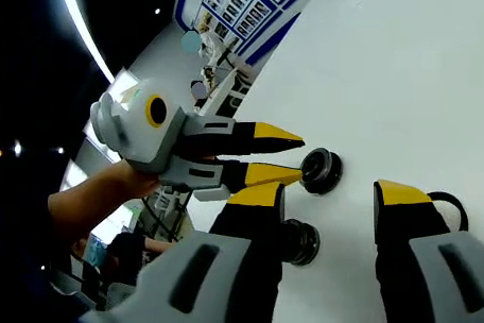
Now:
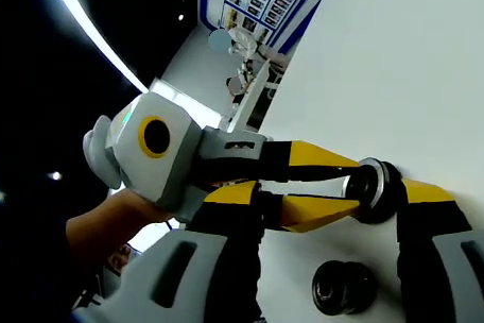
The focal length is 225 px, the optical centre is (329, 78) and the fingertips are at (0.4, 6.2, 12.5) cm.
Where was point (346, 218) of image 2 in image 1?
[295, 184]
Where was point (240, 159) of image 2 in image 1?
[217, 135]
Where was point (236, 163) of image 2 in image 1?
[214, 138]
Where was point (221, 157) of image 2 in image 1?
[201, 133]
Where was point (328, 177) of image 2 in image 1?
[281, 150]
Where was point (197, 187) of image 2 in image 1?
[181, 157]
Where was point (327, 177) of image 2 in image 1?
[280, 150]
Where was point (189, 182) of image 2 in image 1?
[174, 152]
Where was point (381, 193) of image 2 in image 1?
[327, 173]
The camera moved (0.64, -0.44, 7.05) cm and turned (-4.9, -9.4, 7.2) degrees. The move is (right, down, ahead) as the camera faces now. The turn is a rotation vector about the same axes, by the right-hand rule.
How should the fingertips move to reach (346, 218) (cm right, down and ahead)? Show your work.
In image 1: (295, 184)
Lens distortion: too large to triangulate
Depth by eye ≈ 15.1 cm
Right of the camera ≈ 1.4 cm
Down from the camera ≈ 10.9 cm
Offset = (right, down, depth) - fingertips = (1.4, 10.9, 15.1) - (0.4, 6.2, 12.5) = (1.0, 4.7, 2.6) cm
Between the fingers? no
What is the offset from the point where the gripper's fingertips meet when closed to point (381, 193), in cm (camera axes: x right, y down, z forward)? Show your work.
In image 1: (327, 173)
Lens distortion: too large to triangulate
Depth by eye ≈ 11.7 cm
Right of the camera ≈ 3.0 cm
Down from the camera ≈ 6.7 cm
Offset = (right, down, depth) - fingertips = (3.0, 6.7, 11.7) - (0.4, 6.2, 12.5) = (2.6, 0.5, -0.8) cm
Between the fingers? maybe
